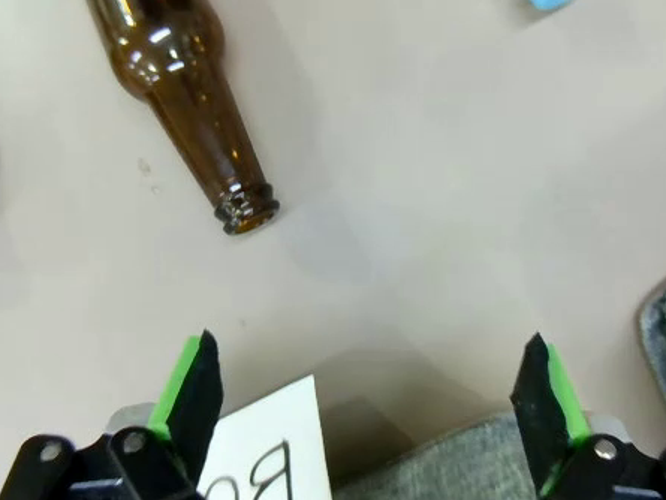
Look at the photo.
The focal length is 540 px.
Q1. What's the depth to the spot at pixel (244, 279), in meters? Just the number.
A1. 0.212

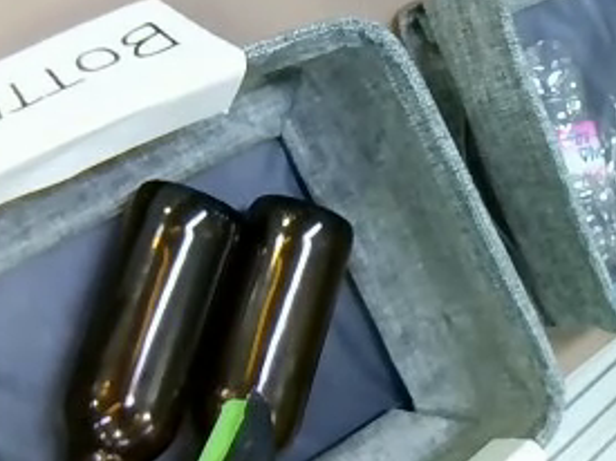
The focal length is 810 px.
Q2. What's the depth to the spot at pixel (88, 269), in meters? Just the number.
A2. 0.375

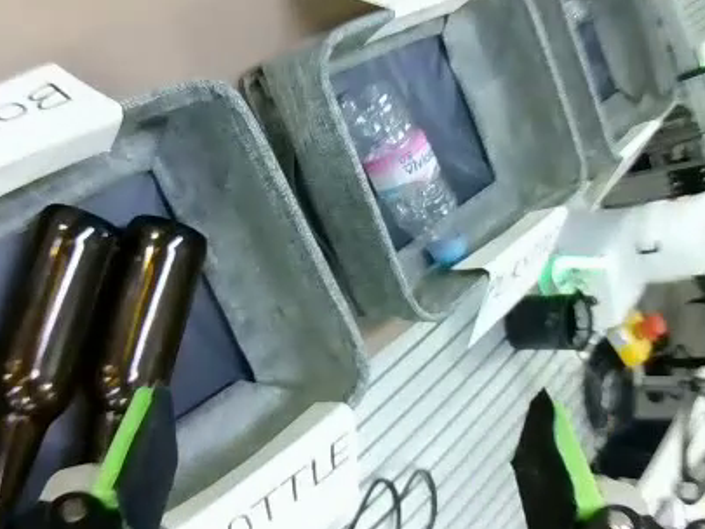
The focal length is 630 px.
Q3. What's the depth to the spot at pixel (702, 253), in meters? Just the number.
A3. 0.746

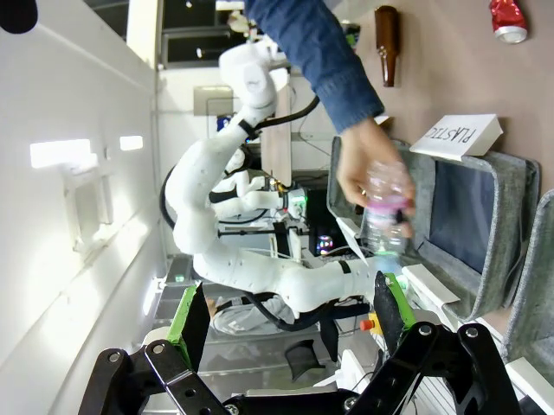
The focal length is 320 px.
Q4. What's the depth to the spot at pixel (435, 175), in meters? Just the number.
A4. 0.504

